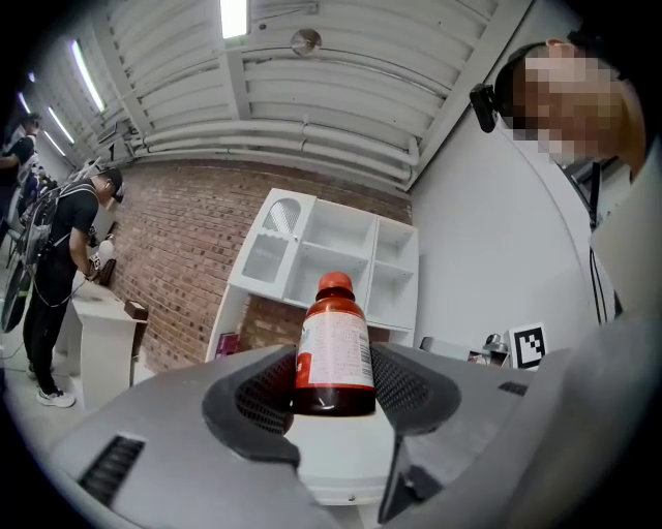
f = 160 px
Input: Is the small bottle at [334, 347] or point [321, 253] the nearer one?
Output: Going with the small bottle at [334, 347].
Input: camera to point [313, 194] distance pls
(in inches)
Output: 53.2 inches or so.
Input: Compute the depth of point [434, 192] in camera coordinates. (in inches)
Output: Somewhere near 43.9 inches.
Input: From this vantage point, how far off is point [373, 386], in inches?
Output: Point [373, 386] sits about 3.5 inches away.
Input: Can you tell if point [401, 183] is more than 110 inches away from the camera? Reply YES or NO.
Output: NO
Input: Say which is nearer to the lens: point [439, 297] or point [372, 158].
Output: Going with point [439, 297].
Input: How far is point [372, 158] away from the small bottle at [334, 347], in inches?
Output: Best guess: 60.8 inches.
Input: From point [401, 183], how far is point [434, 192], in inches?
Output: Approximately 13.7 inches.
